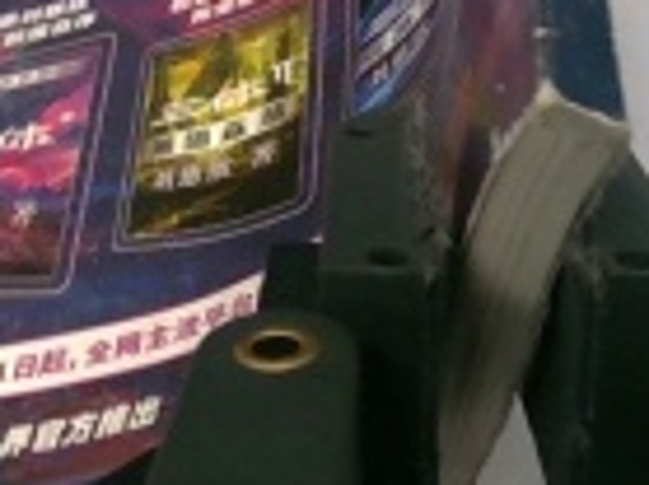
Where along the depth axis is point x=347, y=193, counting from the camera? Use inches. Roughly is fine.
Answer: 4in
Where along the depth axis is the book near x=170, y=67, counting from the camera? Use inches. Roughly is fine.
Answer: 8in
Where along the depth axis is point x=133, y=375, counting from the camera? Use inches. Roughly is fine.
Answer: 7in
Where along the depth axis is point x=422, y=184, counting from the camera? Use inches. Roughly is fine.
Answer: 4in
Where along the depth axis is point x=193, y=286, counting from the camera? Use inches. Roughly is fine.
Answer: 7in
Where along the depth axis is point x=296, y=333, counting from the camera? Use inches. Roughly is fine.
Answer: 3in
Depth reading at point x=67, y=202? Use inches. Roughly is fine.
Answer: 8in
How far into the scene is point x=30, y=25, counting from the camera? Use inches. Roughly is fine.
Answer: 9in
